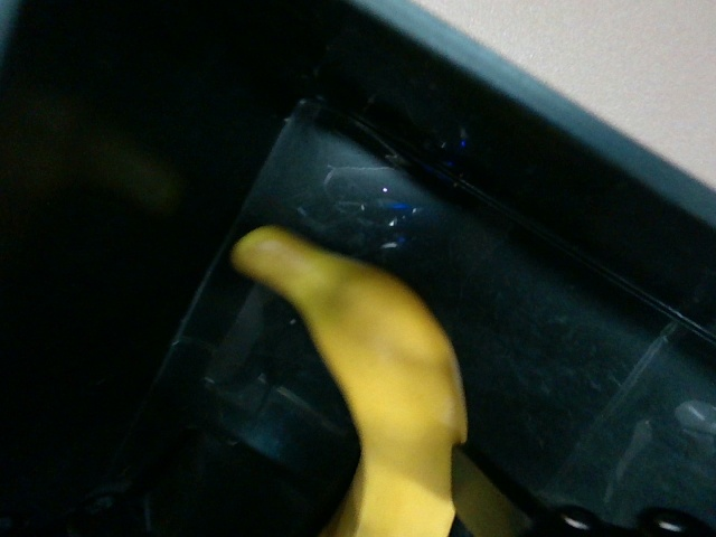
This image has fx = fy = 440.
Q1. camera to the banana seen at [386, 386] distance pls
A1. ~12.6 centimetres

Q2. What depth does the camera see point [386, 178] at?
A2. ~15.3 centimetres

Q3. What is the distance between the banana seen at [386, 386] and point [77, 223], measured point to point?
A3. ~8.8 centimetres

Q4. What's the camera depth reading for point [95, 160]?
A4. ~8.9 centimetres

